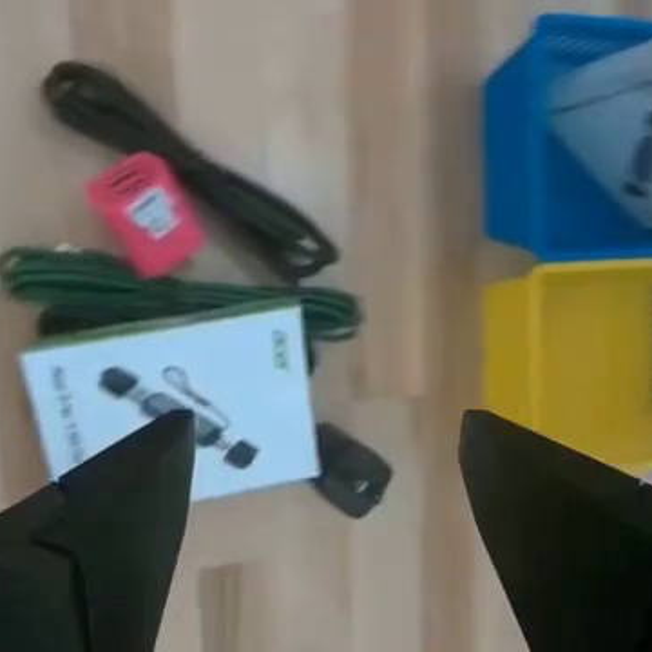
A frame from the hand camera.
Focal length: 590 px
Operator: If you covered the half of the photo that does show the red charger, which half would stay visible, right or left?
Robot: right
Operator: From which side should air be blown at the red charger to move it away from the photo's middle, right or left?
Robot: right
Operator: As a diptych made by cutting this image in two, which panel omits the white Acer box @ (212, 363), right or left?
Robot: right
